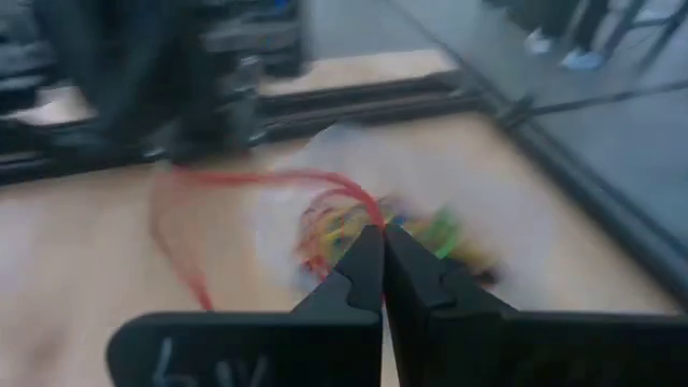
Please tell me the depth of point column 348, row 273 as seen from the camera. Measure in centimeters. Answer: 7.4 cm
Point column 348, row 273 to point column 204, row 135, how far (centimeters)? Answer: 35.0 cm
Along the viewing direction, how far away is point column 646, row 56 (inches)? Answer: 89.5 in
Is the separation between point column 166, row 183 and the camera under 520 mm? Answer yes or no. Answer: Yes
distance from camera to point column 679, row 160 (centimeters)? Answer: 154.8 cm
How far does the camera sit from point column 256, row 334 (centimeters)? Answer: 3.3 cm
